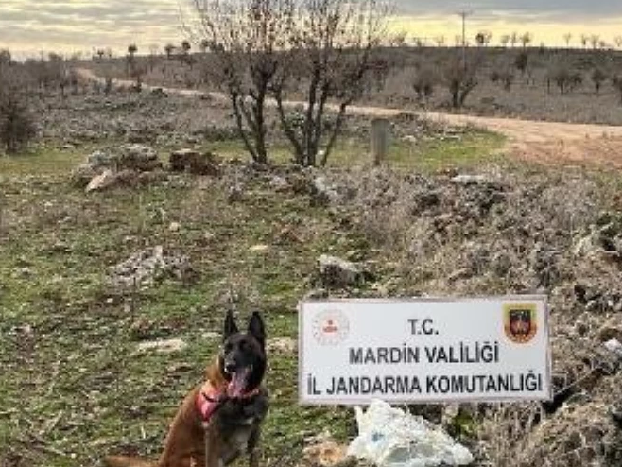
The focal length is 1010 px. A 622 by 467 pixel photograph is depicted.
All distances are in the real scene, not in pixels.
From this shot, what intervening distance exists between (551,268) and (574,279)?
338mm

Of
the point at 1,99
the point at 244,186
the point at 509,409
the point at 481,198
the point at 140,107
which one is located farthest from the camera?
the point at 140,107

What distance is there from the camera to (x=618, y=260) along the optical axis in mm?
8268

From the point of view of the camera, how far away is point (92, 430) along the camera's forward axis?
6.26m

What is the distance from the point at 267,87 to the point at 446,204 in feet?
28.5

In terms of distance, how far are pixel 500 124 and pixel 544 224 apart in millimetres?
24086

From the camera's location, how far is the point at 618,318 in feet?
20.9

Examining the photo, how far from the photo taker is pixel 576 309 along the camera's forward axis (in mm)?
7120

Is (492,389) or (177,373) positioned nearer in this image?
(492,389)

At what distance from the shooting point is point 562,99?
2235 inches

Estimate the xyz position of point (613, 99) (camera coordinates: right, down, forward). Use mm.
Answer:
(17609, -7764, 58388)

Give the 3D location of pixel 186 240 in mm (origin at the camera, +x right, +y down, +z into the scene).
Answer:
(-1481, 87, 12038)

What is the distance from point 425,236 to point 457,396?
476 centimetres

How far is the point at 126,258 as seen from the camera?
1105 cm

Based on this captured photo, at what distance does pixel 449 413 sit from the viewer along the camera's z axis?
5.67 meters

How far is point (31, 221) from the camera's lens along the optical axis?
1359 cm

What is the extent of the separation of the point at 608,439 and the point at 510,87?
6616cm

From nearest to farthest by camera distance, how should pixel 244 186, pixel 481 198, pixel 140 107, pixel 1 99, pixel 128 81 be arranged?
pixel 481 198, pixel 244 186, pixel 1 99, pixel 140 107, pixel 128 81

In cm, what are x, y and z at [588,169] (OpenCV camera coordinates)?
(474, -109, 1713)

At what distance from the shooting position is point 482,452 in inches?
205

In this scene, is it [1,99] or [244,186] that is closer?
[244,186]

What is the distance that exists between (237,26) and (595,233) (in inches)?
481

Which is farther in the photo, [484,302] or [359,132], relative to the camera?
[359,132]
